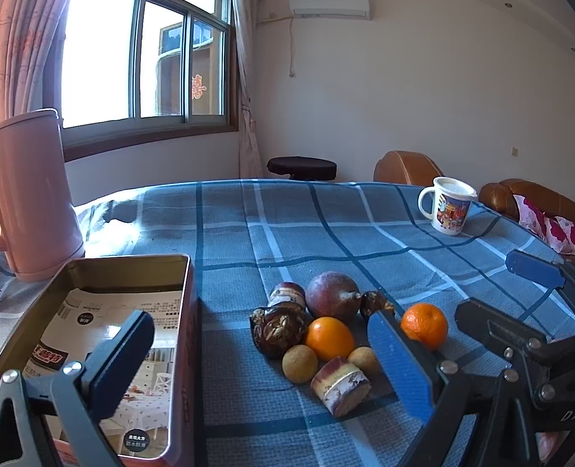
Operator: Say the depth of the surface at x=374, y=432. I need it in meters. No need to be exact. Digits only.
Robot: 0.13
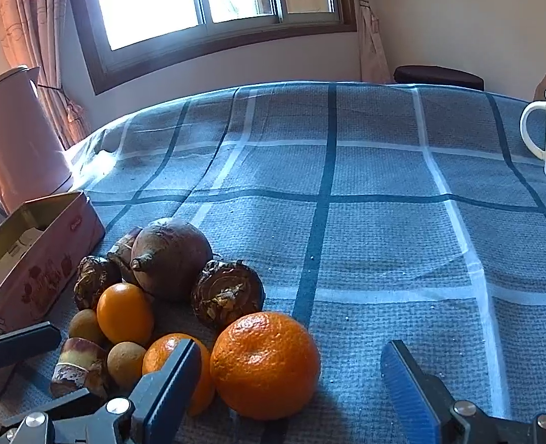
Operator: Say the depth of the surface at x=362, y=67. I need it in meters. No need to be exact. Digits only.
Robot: 2.07
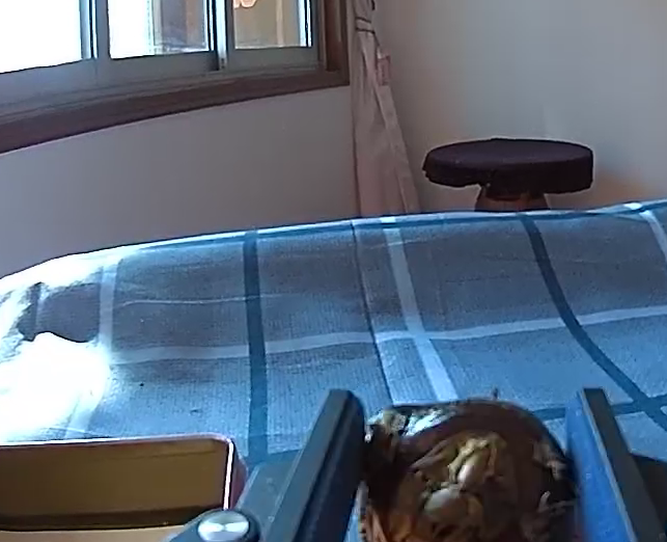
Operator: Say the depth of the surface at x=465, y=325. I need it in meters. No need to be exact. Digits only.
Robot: 0.40
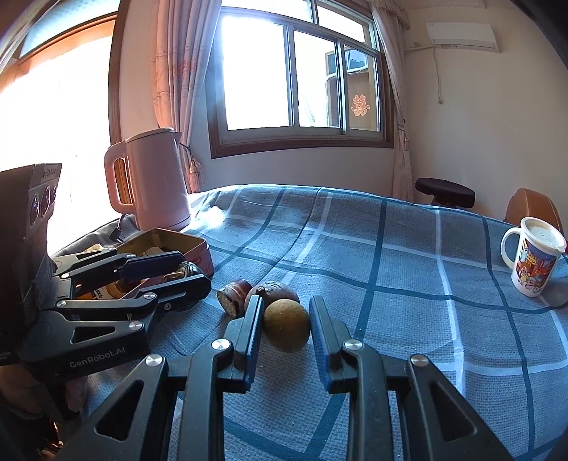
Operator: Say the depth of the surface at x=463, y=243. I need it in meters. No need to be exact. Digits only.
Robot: 0.28
